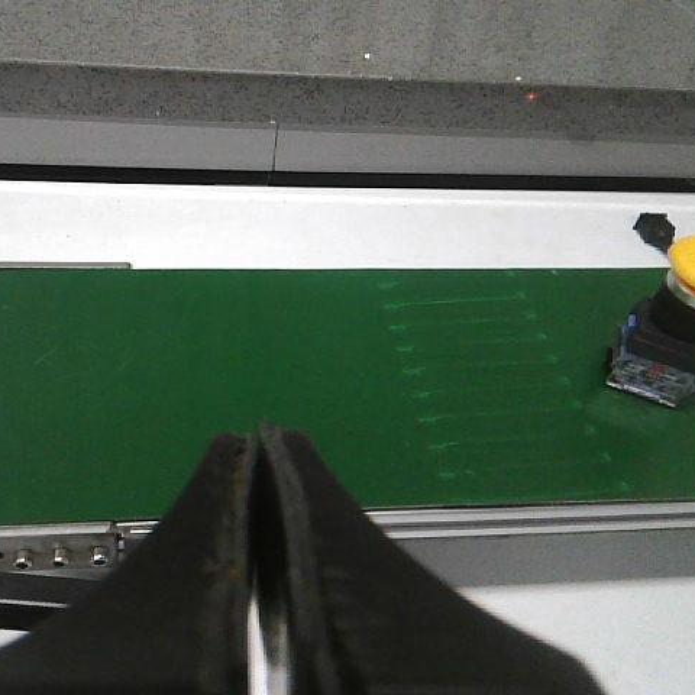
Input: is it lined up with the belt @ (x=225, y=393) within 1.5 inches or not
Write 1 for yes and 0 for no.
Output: 0
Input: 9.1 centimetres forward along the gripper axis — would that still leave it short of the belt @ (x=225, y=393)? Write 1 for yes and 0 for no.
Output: 1
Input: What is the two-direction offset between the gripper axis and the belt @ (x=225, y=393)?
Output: 0.4 inches left; 3.0 inches down
